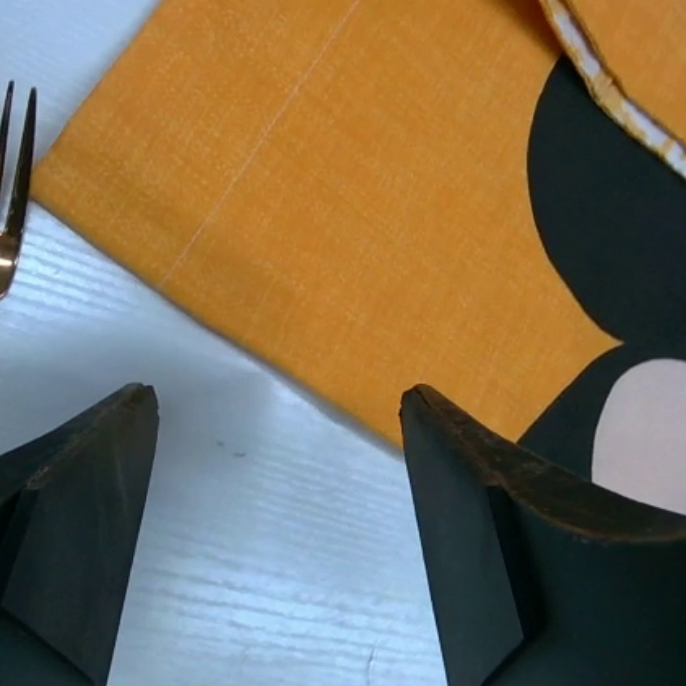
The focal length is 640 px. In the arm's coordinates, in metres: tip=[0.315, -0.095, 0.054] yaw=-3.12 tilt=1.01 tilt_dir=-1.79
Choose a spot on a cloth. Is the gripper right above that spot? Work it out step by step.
Cloth: at (348, 148)
Where the gripper would land: (232, 394)
Error right in the image ≈ 0.037 m
Error up in the image ≈ 0.078 m
Image right, in the arm's axes = (cos(yaw), sin(yaw)) = (cos(-3.12), sin(-3.12)) = (-1.000, -0.022)
Image up, in the arm's axes = (-sin(yaw), cos(yaw)) = (0.022, -1.000)
Move = error right × image right + error up × image up = 0.037 × (-1.000, -0.022) + 0.078 × (0.022, -1.000) = (-0.035, -0.079) m
New position = tip + move = (0.315, -0.095) + (-0.035, -0.079) = (0.280, -0.174) m
Distance to move = √((-0.035)² + (-0.079)²) = 0.086 m
Lined up (within 0.02 m)? 0.086 ≥ 0.02, so no
